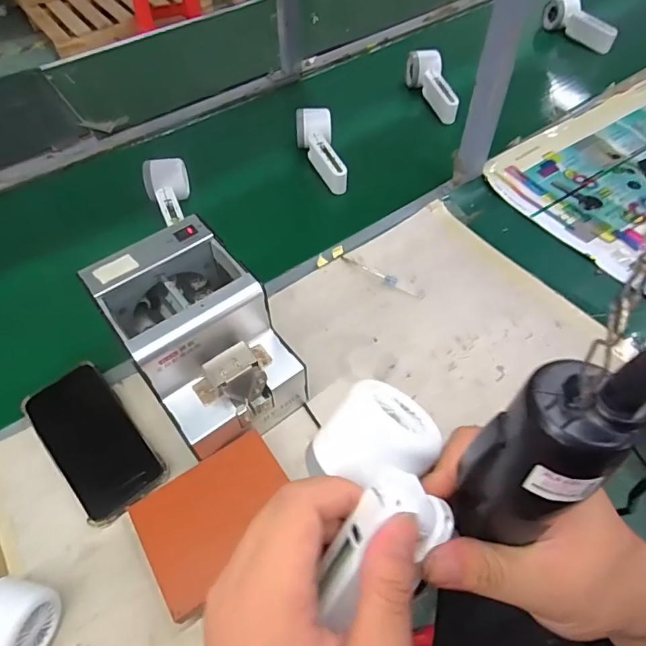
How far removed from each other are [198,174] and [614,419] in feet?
2.35

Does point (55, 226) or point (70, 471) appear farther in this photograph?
point (55, 226)

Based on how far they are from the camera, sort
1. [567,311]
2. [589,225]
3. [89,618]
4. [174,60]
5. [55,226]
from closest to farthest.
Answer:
[89,618], [567,311], [589,225], [55,226], [174,60]

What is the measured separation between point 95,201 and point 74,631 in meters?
0.65

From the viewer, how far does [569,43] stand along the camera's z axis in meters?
1.07

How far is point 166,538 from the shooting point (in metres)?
0.40

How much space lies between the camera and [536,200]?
27.62 inches

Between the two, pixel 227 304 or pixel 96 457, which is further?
pixel 96 457

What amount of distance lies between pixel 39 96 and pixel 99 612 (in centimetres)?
93.6

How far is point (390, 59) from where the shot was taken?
97.1cm

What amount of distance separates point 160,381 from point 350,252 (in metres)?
0.31

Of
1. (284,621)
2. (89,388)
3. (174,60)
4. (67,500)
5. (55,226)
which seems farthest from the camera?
(174,60)

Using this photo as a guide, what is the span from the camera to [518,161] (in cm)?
75.9

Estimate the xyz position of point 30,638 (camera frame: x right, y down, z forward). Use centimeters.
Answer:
(-22.4, 24.2, 35.8)

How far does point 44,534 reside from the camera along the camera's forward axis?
0.43 meters

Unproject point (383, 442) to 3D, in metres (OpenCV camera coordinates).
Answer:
(0.029, 0.057, 0.225)

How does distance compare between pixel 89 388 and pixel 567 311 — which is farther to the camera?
pixel 567 311

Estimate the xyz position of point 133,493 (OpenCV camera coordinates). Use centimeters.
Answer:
(-18.3, 16.6, 45.3)

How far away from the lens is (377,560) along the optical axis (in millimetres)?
188

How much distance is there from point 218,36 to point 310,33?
483 millimetres

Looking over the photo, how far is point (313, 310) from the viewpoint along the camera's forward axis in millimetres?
567

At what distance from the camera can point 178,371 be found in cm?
42.4

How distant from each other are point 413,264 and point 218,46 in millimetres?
955
